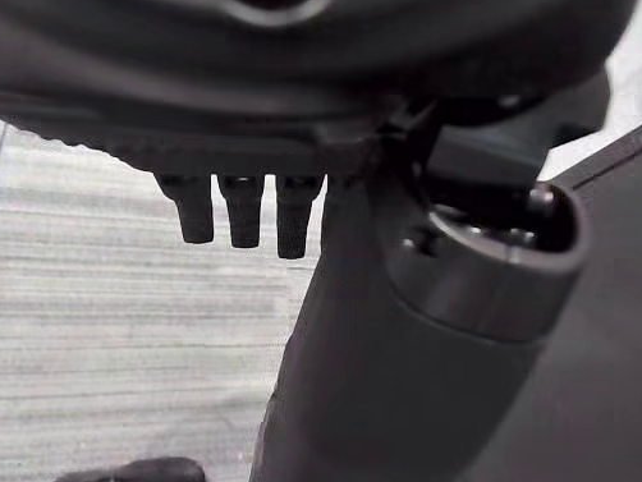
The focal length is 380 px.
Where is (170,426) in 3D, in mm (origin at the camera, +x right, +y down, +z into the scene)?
(-217, 267, 534)

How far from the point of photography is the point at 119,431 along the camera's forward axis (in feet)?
1.683

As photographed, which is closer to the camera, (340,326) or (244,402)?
(340,326)

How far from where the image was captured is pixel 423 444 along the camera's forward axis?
0.087 meters

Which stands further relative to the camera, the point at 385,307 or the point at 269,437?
the point at 269,437

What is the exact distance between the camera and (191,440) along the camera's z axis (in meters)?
0.537

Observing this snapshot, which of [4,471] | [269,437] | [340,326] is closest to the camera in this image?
[340,326]

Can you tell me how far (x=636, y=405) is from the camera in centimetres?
25.2

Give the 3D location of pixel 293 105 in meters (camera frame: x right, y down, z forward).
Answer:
(-0.004, -0.019, 0.054)

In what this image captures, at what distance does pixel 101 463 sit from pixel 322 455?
0.550 metres

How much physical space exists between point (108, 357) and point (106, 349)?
0.012m

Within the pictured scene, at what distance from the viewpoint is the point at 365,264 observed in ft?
0.250

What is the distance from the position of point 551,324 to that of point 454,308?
0.057ft

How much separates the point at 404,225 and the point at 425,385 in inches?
1.31

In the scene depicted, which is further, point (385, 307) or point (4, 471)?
point (4, 471)

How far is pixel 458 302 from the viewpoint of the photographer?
6.7 cm

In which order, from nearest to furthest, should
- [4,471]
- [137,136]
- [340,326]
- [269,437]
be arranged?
[137,136] < [340,326] < [269,437] < [4,471]

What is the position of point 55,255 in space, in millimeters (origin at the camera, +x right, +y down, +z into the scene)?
(-417, 22, 573)

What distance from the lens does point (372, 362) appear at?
0.080 m

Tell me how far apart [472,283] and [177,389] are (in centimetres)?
58.5

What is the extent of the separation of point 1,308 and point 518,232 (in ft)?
2.228

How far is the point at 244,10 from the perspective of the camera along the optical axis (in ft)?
0.146

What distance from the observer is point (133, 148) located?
68 mm
